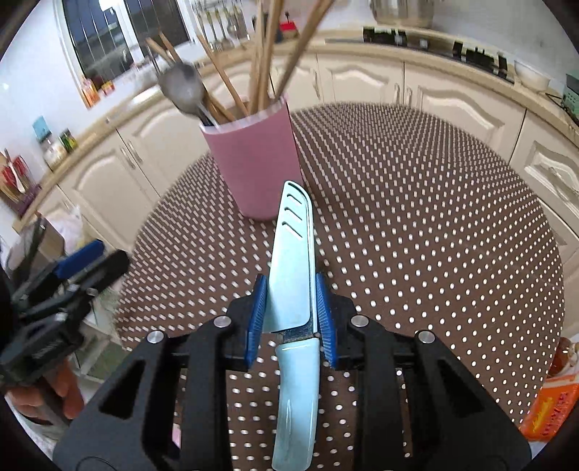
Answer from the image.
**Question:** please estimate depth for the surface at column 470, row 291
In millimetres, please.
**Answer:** 146 millimetres

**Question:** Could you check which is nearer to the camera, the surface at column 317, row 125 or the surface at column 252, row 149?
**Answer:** the surface at column 252, row 149

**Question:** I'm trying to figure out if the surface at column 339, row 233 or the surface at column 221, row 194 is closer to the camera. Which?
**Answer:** the surface at column 339, row 233

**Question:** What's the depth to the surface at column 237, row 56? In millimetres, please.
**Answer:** 899 millimetres

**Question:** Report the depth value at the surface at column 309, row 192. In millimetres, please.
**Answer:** 258 millimetres

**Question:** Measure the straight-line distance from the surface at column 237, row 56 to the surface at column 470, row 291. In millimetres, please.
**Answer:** 1283 millimetres

